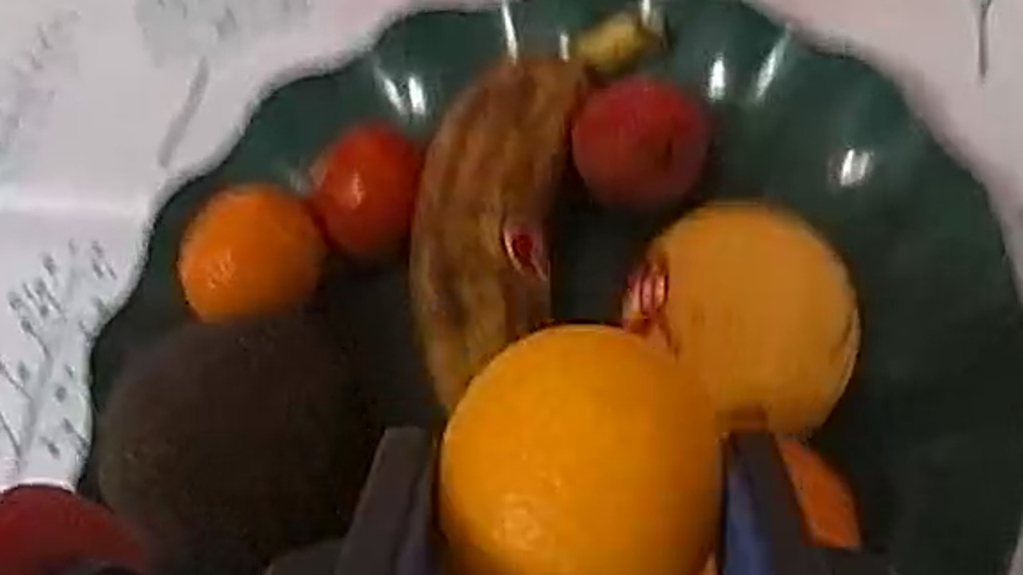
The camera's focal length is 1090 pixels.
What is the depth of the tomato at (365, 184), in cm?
29.0
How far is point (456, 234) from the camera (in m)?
0.26
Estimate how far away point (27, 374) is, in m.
0.31
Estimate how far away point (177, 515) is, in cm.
22.2
